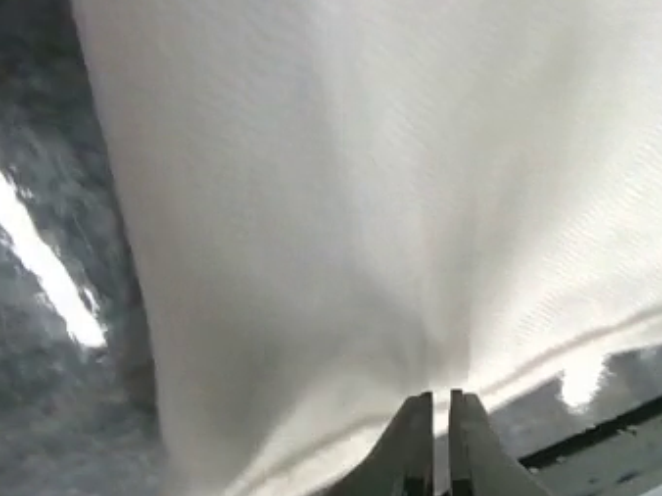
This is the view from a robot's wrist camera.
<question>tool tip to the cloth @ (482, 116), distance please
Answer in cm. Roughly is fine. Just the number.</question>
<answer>6</answer>
